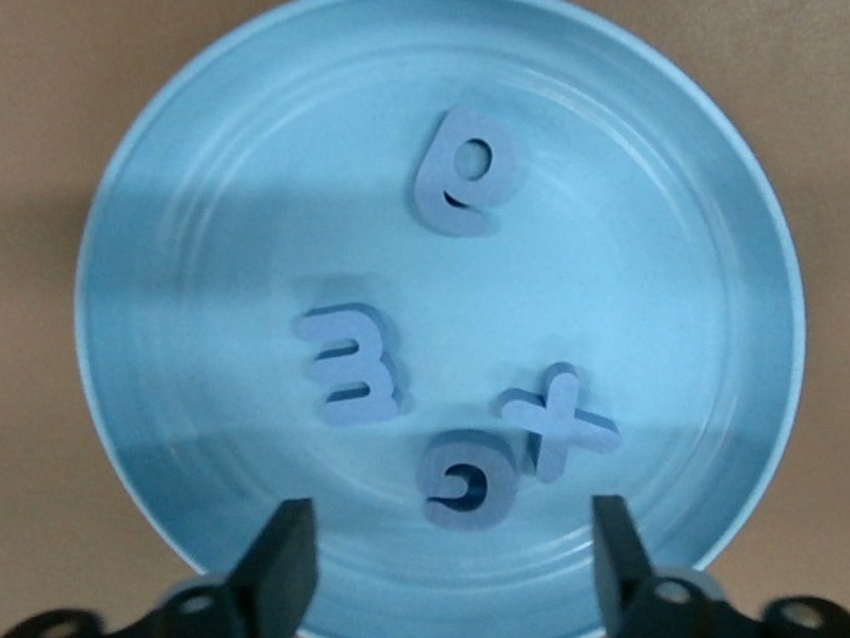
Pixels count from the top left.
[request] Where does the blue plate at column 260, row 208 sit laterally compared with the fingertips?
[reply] left 5.6 cm
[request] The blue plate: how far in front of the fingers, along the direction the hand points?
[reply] 3.7 cm
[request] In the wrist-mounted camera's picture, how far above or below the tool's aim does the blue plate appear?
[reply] up 7.5 cm
